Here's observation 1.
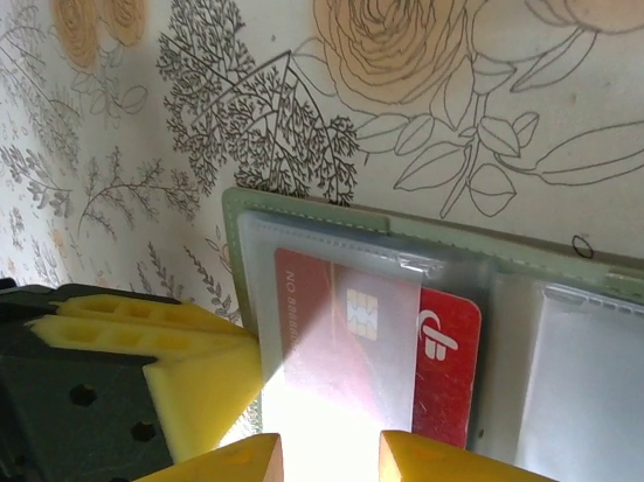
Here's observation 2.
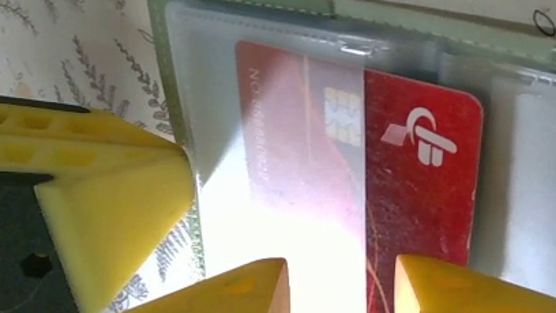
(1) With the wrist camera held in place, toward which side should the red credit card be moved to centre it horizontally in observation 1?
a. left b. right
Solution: a
